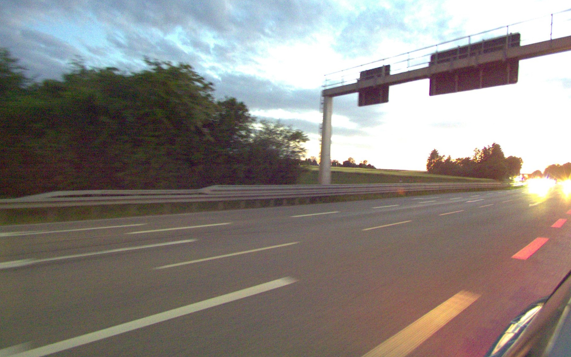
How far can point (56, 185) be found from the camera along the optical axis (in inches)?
521

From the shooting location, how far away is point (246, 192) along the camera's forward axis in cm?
1558

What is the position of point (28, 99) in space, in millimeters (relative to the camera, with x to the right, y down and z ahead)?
(-11619, -3438, 13213)

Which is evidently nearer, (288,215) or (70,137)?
(288,215)

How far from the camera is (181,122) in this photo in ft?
54.9

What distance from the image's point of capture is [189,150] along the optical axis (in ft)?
57.4

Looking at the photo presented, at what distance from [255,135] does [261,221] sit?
11295 millimetres

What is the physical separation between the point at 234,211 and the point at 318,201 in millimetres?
7524

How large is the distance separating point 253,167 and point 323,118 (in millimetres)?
6032

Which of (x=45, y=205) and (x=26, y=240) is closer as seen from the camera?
(x=26, y=240)

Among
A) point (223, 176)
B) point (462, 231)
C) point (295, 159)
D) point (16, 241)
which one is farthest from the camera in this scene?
point (295, 159)

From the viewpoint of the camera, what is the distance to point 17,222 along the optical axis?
9667mm

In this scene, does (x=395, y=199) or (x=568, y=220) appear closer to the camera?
(x=568, y=220)

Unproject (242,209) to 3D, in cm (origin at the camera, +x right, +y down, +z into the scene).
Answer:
(-210, 146, 1443)

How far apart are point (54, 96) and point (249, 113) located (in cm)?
1142

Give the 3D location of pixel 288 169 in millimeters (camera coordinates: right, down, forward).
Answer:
(211, -626, 21843)

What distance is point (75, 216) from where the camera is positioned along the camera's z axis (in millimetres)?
11552

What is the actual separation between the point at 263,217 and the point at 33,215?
9440 millimetres

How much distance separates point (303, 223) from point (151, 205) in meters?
8.69

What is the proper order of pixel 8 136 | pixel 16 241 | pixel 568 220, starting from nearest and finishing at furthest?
1. pixel 16 241
2. pixel 568 220
3. pixel 8 136

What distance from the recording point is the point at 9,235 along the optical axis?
739cm

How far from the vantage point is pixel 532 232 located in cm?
855

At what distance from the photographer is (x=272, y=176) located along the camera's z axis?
21.6 meters
